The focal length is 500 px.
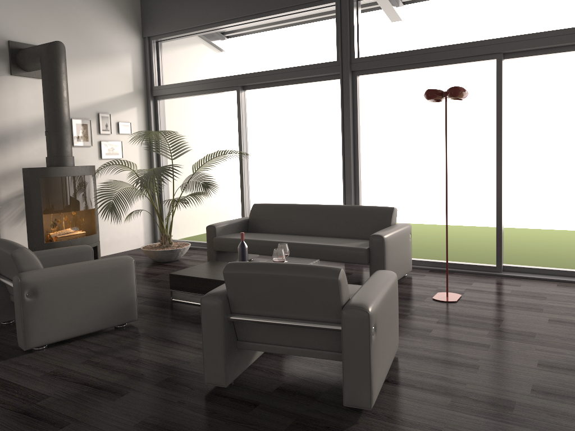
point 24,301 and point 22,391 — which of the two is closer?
point 22,391

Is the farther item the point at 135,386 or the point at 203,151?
the point at 203,151

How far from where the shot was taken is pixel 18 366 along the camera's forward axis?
314cm

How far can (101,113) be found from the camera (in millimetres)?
6677

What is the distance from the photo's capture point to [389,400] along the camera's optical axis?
8.41 feet

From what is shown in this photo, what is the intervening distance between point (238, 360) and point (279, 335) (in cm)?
33

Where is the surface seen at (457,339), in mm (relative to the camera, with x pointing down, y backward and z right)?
(968, -3367, 1153)

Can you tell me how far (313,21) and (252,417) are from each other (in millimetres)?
6793

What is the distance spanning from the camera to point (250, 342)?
277 centimetres

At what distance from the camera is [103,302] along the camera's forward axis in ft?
12.0

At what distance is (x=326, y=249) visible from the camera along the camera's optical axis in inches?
186

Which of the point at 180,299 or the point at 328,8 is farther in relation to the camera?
the point at 328,8

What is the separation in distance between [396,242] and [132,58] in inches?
186

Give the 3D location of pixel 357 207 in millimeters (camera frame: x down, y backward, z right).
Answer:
(125, -5343, 757)

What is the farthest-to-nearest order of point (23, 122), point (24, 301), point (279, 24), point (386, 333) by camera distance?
point (279, 24)
point (23, 122)
point (24, 301)
point (386, 333)

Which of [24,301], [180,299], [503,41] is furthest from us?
[503,41]

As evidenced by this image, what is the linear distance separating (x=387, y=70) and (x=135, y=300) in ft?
11.7

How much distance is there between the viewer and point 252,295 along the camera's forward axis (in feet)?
8.63

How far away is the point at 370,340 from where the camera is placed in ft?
7.81

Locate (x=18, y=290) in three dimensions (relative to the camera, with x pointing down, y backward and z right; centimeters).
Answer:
(63, -329, -178)

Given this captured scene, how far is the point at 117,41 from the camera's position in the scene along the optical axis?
6.90 meters

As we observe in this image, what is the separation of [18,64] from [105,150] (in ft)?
4.94

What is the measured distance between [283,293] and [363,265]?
10.8ft
